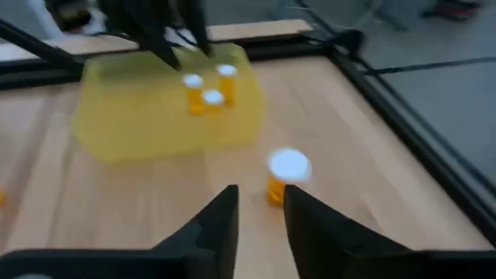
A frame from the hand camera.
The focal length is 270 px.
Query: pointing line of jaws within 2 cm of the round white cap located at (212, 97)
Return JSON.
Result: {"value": false}
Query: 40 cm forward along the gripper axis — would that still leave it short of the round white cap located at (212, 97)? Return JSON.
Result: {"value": false}
